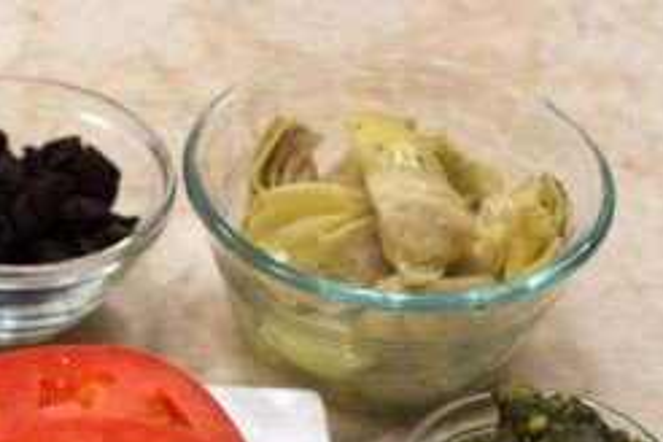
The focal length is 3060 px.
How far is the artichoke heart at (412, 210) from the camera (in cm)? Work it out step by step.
Opposite edges: (377, 112), (427, 286)
True span: about 4.8 cm
Span in pixels = sqrt((427 - 377)^2 + (286 - 112)^2) = 181 px
Depth = focal length * true span / span in pixels = 3060 * 4.8 / 181 = 81.1 cm
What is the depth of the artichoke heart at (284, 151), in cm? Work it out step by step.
Opposite edges: (282, 117), (282, 186)
True span: about 1.9 cm
Span in pixels = 186 - 117 = 69 px
Depth = focal length * true span / span in pixels = 3060 * 1.9 / 69 = 84.3 cm
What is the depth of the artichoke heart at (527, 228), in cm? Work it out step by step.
Opposite edges: (523, 178), (522, 276)
True span: about 2.6 cm
Span in pixels = sqrt((523 - 522)^2 + (276 - 178)^2) = 98 px
Depth = focal length * true span / span in pixels = 3060 * 2.6 / 98 = 81.2 cm
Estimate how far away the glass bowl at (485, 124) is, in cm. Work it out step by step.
Opposite edges: (188, 200), (616, 200)
True span: about 11.6 cm
Span in pixels = 616 - 188 = 428 px
Depth = focal length * true span / span in pixels = 3060 * 11.6 / 428 = 82.9 cm
